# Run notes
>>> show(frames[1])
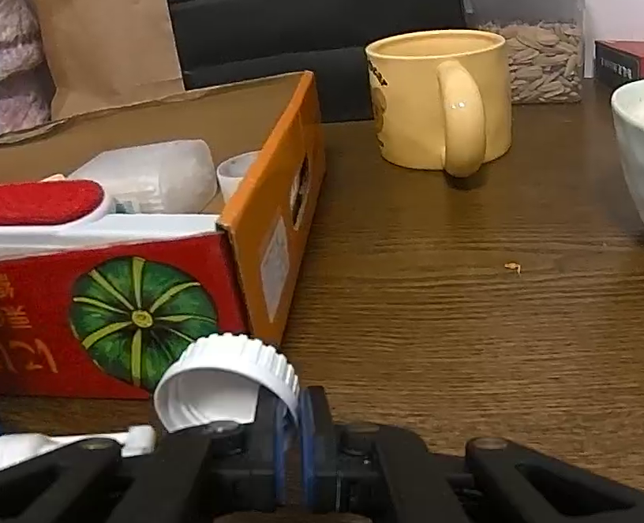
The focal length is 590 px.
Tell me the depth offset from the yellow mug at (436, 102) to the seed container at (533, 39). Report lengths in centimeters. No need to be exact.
Around 10 cm deeper.
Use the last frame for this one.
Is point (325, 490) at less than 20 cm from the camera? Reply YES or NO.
YES.
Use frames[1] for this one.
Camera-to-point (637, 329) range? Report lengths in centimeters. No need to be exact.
Depth: 21 cm.
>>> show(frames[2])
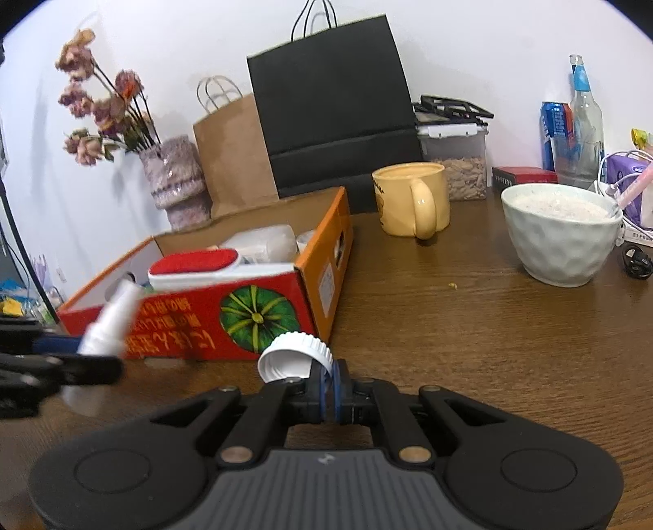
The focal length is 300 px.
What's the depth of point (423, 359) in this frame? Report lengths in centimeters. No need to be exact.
Its depth is about 19 cm.
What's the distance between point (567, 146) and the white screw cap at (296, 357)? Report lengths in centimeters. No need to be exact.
Straight line: 54 cm.
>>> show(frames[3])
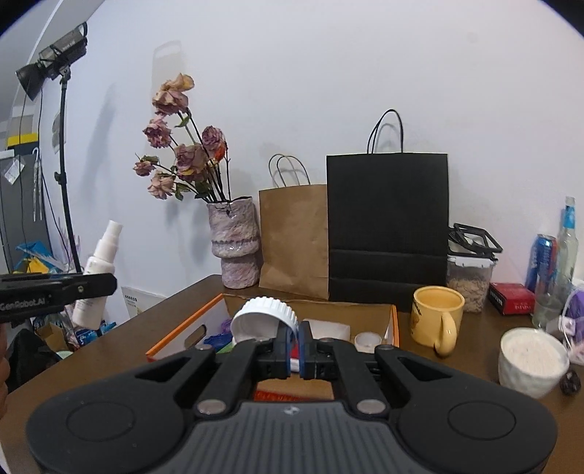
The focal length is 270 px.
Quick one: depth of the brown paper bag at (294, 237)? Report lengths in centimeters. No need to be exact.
66 cm.
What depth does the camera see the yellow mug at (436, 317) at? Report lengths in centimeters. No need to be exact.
I'd say 39 cm.
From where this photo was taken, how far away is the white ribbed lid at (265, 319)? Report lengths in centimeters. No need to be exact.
About 14 cm.
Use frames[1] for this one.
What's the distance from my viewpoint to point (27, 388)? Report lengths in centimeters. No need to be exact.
Depth: 23 cm.
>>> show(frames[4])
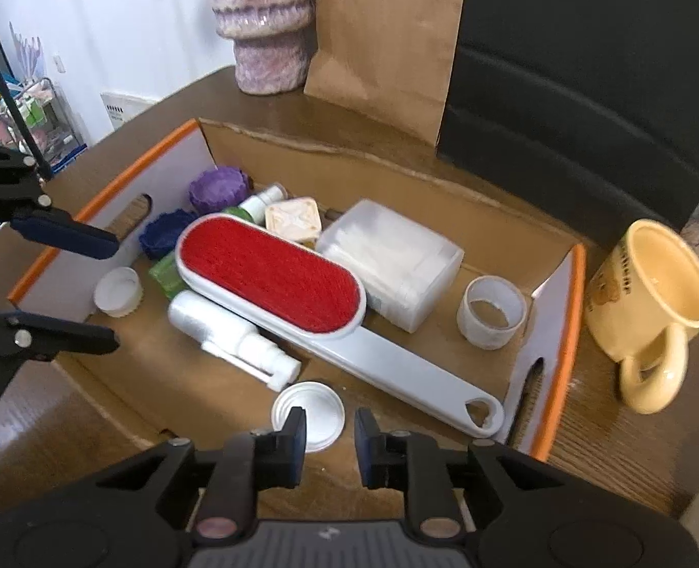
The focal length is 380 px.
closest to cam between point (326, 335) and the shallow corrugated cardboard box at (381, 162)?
I'd say point (326, 335).
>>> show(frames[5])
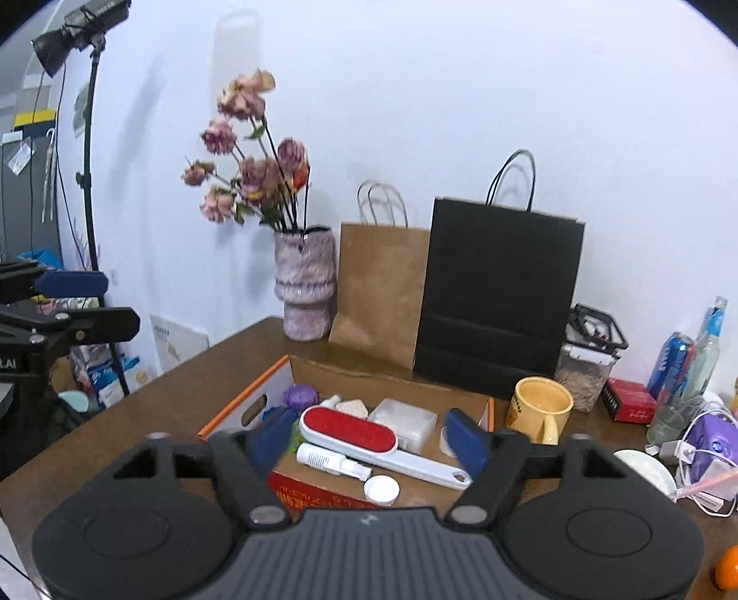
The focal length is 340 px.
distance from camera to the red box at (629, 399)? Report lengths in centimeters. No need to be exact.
Maybe 49 cm.
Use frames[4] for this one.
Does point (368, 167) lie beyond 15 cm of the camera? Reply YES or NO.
YES.
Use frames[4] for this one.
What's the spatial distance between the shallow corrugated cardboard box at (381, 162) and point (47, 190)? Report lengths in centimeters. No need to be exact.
Somewhere around 44 cm.
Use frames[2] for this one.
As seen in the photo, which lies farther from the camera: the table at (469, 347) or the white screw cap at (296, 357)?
The table is deeper.
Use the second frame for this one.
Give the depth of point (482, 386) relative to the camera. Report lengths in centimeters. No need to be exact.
15 cm, roughly.
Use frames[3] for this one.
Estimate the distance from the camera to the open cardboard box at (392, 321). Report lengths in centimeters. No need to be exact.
About 39 cm.
